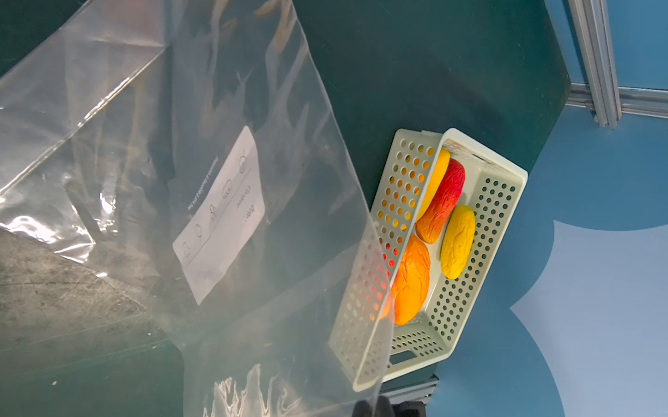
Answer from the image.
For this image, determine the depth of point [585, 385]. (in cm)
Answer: 51.7
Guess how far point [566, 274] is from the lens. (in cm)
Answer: 56.9
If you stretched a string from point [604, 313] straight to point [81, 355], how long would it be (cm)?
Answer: 76.3
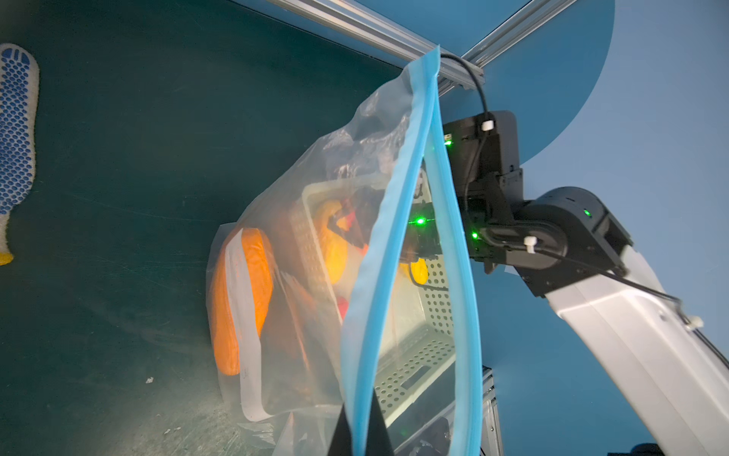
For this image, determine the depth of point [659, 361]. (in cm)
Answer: 18.3
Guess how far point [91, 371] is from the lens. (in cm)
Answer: 25.5
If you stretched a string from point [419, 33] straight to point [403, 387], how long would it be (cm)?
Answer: 58.0
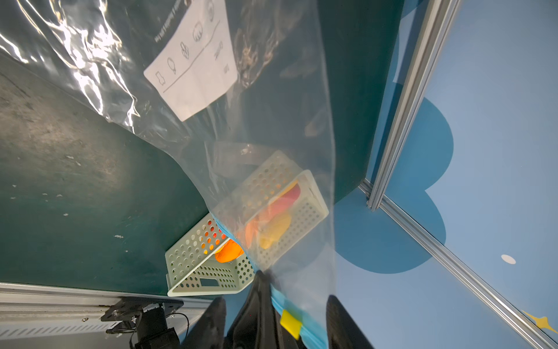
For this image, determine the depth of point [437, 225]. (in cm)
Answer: 56.9
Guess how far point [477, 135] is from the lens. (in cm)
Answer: 35.1
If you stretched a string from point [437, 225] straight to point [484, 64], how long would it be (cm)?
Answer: 42.7
